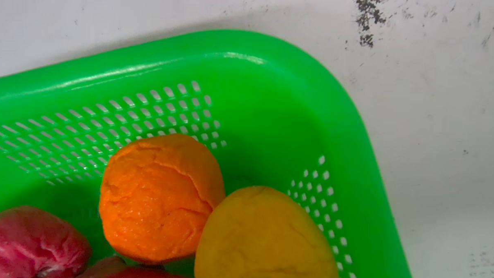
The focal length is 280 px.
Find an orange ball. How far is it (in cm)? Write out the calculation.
Location: (162, 185)
Endpoints: (99, 211), (223, 186)
Apparent span = √((223 − 99)² + (211 − 186)²) = 126 px
Actual span ≈ 6.6 cm
Depth = focal length × actual span ÷ apparent span = 280 × 6.6 ÷ 126 = 14.7 cm
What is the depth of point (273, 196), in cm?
12.9
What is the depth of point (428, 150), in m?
0.212
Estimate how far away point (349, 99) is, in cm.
12.3
